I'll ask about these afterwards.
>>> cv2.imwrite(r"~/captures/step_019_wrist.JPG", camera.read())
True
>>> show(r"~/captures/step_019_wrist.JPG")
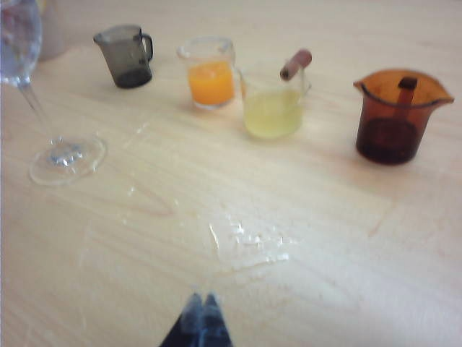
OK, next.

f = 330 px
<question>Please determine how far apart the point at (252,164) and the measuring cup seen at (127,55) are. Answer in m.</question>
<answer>0.224 m</answer>
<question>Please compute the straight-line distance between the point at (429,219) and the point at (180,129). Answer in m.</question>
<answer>0.240 m</answer>
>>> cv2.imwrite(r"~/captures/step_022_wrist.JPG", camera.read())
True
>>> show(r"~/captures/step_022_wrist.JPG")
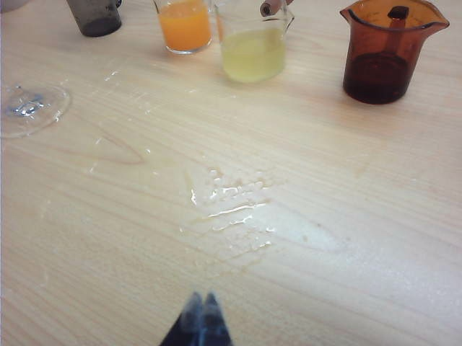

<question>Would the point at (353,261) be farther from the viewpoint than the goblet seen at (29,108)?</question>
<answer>no</answer>
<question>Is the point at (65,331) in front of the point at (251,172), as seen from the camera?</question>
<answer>yes</answer>
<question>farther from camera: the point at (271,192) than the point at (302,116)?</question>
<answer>no</answer>
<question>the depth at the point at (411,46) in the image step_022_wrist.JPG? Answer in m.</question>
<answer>0.226 m</answer>
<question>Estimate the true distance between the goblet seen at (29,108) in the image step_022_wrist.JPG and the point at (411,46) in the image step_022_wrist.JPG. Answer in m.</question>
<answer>0.318 m</answer>
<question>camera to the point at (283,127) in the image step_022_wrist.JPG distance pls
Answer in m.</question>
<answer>0.254 m</answer>
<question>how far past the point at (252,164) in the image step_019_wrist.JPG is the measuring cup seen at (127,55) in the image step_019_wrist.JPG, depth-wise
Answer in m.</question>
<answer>0.103 m</answer>
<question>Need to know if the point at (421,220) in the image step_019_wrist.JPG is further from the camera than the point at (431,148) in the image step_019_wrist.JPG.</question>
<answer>no</answer>
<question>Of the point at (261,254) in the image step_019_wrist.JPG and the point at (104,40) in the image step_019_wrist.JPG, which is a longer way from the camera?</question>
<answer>the point at (104,40) in the image step_019_wrist.JPG</answer>
